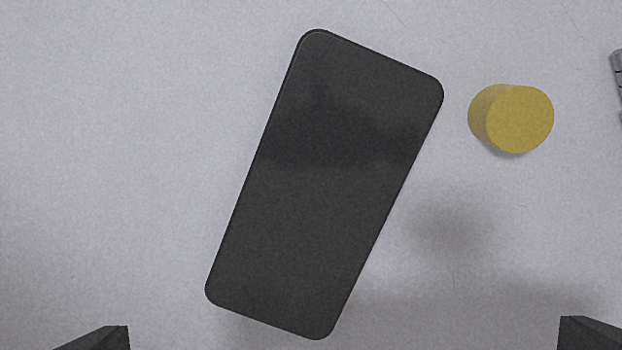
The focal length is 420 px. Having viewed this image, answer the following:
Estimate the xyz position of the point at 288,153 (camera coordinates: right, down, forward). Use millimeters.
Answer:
(-11, -11, 206)

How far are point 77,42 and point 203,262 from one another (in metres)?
0.128

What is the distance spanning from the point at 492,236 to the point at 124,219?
19.8cm

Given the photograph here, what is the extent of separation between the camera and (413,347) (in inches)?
9.56

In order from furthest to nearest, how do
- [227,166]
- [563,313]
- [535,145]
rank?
[563,313]
[227,166]
[535,145]

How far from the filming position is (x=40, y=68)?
0.205m

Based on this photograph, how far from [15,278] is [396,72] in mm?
234

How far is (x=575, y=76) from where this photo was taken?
0.670ft

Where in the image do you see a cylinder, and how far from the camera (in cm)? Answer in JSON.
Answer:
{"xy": [511, 117], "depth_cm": 18.5}

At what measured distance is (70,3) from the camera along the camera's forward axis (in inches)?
7.77

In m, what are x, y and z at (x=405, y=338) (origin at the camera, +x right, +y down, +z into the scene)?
(0.055, 0.095, 0.241)

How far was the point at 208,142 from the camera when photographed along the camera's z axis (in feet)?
0.700

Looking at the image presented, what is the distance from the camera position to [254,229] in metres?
0.216

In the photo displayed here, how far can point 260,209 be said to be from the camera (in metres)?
0.214

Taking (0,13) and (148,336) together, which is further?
(148,336)

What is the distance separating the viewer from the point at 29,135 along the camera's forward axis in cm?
21.3

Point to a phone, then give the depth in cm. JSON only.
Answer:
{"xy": [322, 184], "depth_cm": 21.0}

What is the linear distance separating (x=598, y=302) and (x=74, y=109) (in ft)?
0.984

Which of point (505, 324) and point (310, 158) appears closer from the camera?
point (310, 158)
